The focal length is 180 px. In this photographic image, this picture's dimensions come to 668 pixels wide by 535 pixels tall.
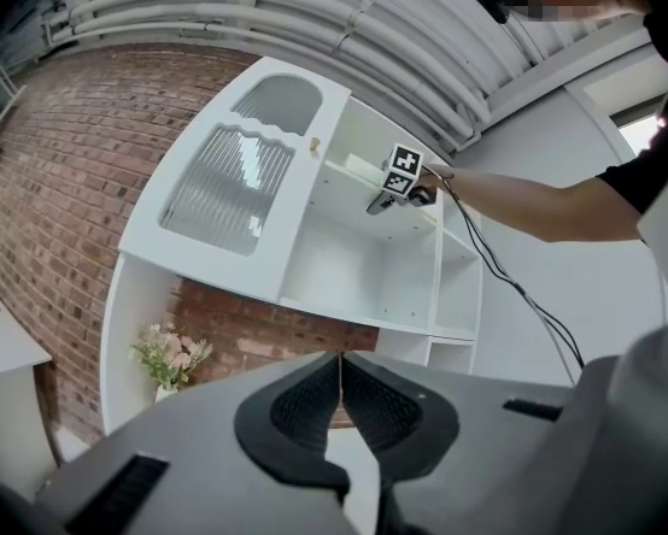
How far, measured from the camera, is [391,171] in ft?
1.111

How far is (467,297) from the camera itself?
1.994 feet

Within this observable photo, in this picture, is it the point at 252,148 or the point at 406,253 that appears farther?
the point at 406,253

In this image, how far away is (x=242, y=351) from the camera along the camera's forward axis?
534 millimetres

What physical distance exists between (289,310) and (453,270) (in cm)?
68.5

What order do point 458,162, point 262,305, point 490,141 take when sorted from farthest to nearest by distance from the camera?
point 458,162, point 490,141, point 262,305

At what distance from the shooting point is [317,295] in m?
0.585

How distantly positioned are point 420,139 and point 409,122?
0.537ft

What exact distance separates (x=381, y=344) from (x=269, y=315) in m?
0.401

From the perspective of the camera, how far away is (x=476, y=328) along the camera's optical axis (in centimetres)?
54.3

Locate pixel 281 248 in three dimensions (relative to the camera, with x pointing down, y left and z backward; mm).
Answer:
(-32, 90, -306)

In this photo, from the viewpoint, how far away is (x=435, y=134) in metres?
1.185

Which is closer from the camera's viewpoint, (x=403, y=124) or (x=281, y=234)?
(x=281, y=234)

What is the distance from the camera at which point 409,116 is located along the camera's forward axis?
1105 mm

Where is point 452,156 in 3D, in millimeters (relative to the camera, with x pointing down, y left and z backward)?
(-992, -1046, -1277)

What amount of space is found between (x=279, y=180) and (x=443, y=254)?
66.6 cm

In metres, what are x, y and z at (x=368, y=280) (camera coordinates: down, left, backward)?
(0.047, -0.127, -0.663)

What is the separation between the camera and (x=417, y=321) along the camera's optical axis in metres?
0.478

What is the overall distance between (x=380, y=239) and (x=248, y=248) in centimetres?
52.1

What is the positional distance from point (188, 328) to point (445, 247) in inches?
36.67

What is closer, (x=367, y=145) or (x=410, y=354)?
(x=410, y=354)

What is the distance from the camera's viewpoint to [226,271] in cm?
27.2

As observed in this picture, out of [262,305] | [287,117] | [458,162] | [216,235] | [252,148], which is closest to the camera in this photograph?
[216,235]
